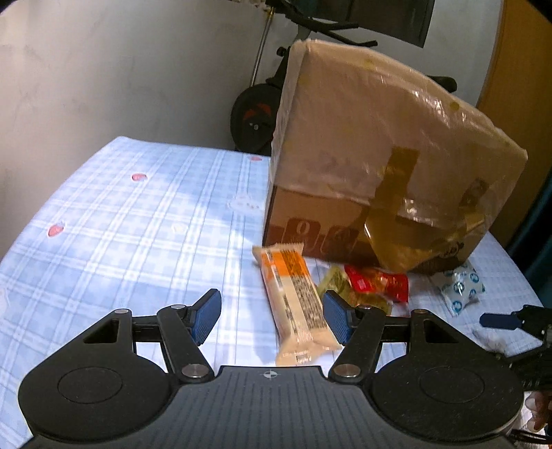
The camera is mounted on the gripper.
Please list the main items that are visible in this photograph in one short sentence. A cardboard box, several small packets, a patterned tablecloth and a black gripper are visible.
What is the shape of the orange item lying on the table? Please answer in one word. Rectangular
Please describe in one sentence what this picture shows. A black gripper is positioned over a cloth-covered table on which several colourful packets lie beside a tilted cardboard box.
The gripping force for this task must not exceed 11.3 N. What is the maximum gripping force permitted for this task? 11.3 N
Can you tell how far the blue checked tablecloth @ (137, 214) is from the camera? 0.309 m
